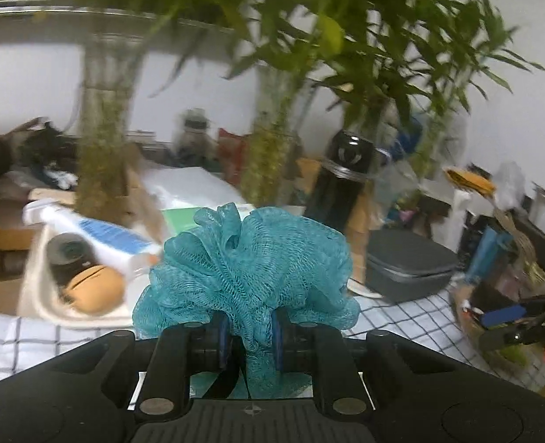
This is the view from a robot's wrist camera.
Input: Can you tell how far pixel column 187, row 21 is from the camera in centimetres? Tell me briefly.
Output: Pixel column 187, row 21 appears at a camera distance of 75cm.
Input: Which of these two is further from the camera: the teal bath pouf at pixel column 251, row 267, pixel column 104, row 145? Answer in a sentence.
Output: Between the teal bath pouf at pixel column 251, row 267 and pixel column 104, row 145, the one lying at greater depth is pixel column 104, row 145.
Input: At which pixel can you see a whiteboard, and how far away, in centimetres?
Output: I can't answer that: there isn't a whiteboard in the photo.
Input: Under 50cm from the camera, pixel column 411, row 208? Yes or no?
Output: No.
